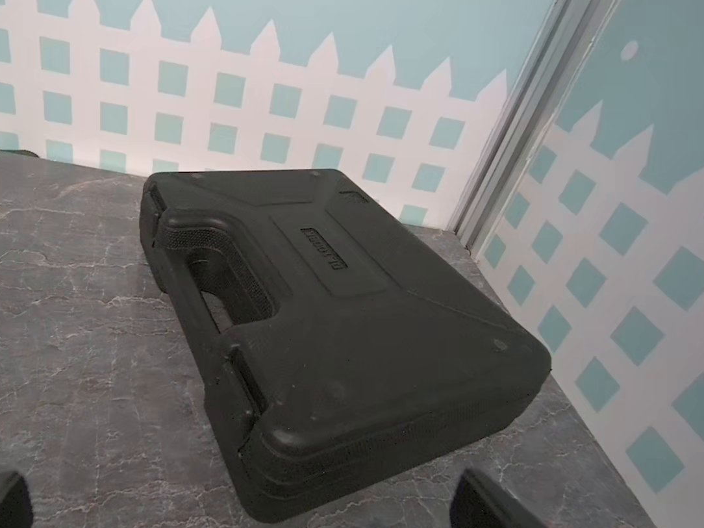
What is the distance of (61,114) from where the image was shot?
417 mm

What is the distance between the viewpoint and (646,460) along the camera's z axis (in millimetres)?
370

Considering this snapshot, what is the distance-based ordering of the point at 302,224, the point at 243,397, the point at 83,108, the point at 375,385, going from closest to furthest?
the point at 243,397 < the point at 375,385 < the point at 302,224 < the point at 83,108

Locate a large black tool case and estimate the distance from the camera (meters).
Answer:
(336, 339), 0.232 meters

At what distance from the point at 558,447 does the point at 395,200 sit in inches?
12.10

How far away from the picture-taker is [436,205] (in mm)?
576

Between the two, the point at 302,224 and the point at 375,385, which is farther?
the point at 302,224

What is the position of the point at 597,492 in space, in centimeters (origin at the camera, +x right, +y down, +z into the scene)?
(13.9, 12.7, 30.8)

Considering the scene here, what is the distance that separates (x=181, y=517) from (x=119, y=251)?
0.213 metres

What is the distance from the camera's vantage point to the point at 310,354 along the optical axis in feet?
0.710

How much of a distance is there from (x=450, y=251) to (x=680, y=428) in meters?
0.256

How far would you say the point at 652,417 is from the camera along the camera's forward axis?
37.1 cm

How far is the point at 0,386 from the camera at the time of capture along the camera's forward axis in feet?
0.667

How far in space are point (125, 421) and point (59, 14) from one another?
38.6cm

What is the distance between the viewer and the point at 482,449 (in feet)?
0.985

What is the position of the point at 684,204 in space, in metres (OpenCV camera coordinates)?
(0.223, -0.039, 0.376)

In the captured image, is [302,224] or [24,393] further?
[302,224]

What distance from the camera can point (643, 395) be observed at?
38.0cm
